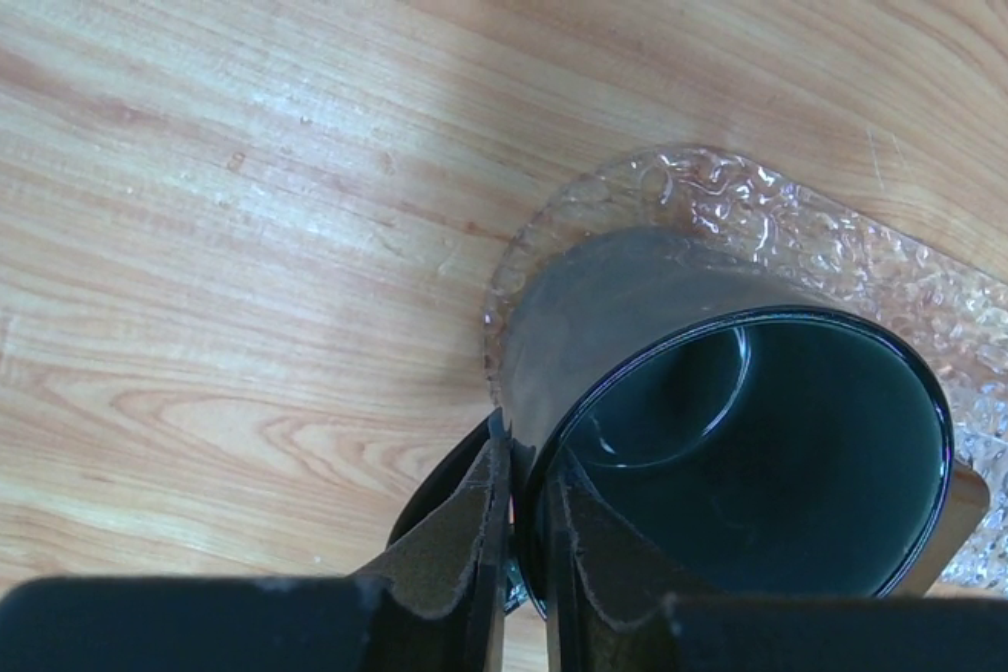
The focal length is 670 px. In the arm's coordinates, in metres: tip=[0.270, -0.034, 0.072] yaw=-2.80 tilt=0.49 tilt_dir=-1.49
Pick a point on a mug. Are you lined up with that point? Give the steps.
Mug: pixel (748, 444)
Going straight down, the gripper lands at: (505, 363)
Gap right in the picture: about 0.072 m
Gap up in the picture: about -0.022 m
Picture right, in the arm's axes = (cos(yaw), sin(yaw)) = (cos(-2.80), sin(-2.80)) = (-0.942, -0.335)
Picture up, in the arm's axes = (-sin(yaw), cos(yaw)) = (0.335, -0.942)
Move = gap right * picture right + gap up * picture up = 0.072 * (-0.942, -0.335) + (-0.022) * (0.335, -0.942) = (-0.075, -0.003) m
Goal = tip + move = (0.270, -0.034) + (-0.075, -0.003) = (0.195, -0.037) m
Distance to move = sqrt((-0.075)^2 + (-0.003)^2) = 0.075 m
Lined up (within 0.02 m)? 0.075 >= 0.02, so no
